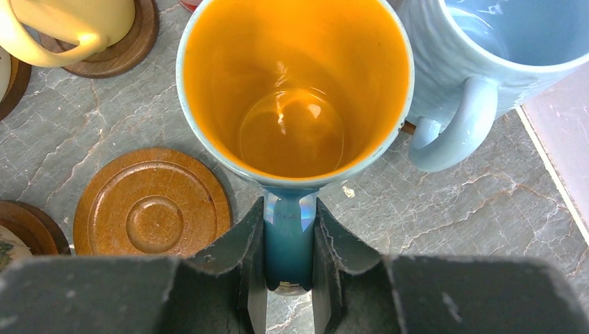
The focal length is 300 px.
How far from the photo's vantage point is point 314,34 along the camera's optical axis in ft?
0.44

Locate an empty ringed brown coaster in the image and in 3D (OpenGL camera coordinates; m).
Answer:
(152,206), at (-0.100, -0.027, -0.213)

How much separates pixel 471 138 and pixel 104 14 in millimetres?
226

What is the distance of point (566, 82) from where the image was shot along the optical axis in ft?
0.78

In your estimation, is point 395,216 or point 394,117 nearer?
point 394,117

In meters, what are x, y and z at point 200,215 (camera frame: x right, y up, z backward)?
(-0.065, -0.033, -0.210)

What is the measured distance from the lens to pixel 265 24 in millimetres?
127

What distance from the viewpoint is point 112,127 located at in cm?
22.6

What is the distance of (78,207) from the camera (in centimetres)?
20.8

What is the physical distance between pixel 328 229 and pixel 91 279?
0.07 m

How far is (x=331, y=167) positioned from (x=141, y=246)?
0.486ft

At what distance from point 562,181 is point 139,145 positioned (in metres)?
0.32

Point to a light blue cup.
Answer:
[500, 49]

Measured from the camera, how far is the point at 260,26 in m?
0.13

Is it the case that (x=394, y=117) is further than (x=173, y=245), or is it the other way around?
(x=173, y=245)

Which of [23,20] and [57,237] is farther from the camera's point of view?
[57,237]

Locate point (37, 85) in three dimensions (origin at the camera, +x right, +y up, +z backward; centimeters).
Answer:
(-19.6, 6.3, -22.8)

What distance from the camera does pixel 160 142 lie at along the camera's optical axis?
22.5 centimetres

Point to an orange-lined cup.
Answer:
(295, 90)

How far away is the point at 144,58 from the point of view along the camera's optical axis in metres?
0.23
